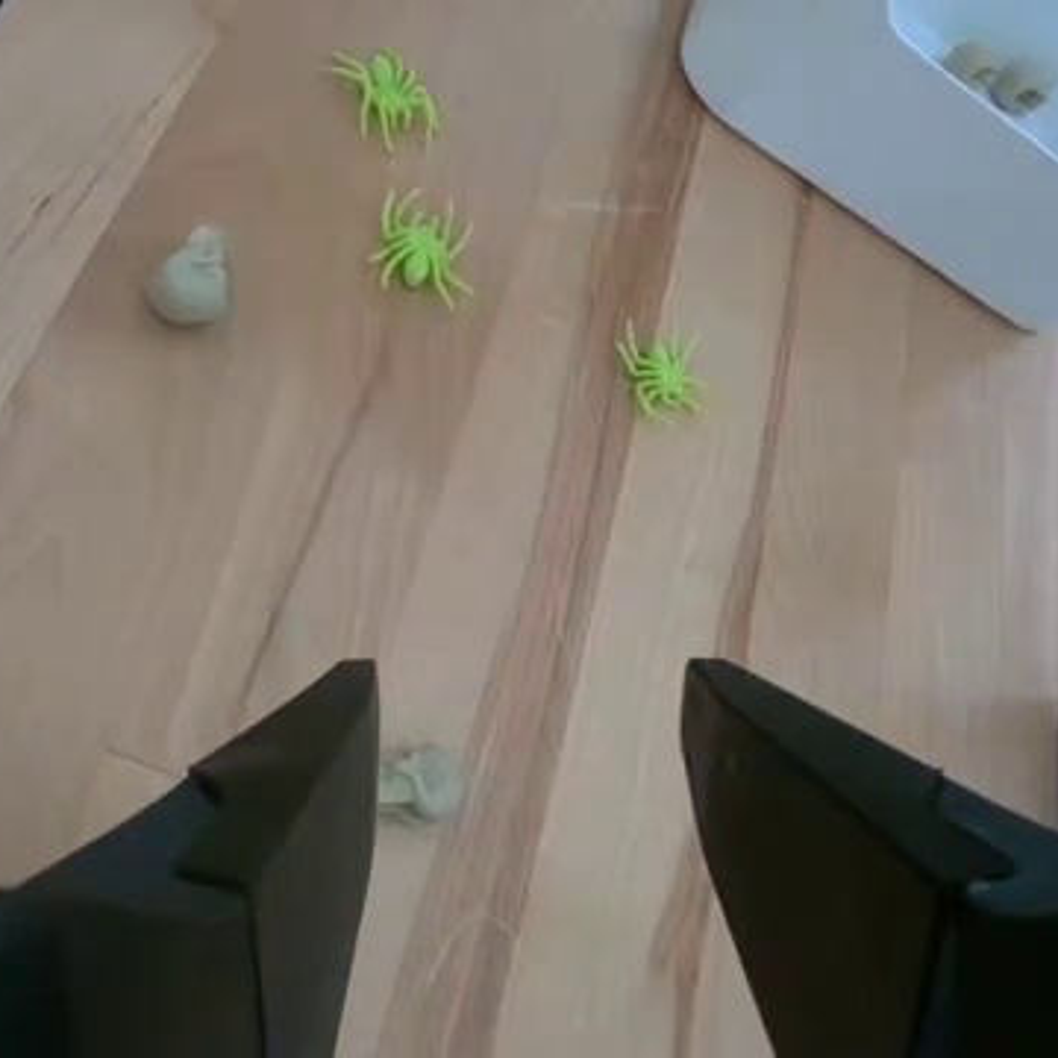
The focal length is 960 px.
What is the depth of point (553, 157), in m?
0.281
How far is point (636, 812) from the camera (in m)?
0.225
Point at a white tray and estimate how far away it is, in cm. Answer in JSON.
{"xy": [1000, 148], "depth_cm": 28.8}
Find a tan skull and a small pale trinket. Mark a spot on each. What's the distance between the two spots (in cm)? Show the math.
Tan skull: at (186, 280), depth ≈ 20.9 cm
Small pale trinket: at (424, 780), depth ≈ 20.5 cm
Difference across the image ≈ 12.0 cm
Depth difference = 20.9 - 20.5 = 0.4 cm
Total distance = sqrt(difference across the image^2 + depth difference^2) = sqrt(12.0^2 + 0.4^2) = 12.0 cm
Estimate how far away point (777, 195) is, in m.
0.318
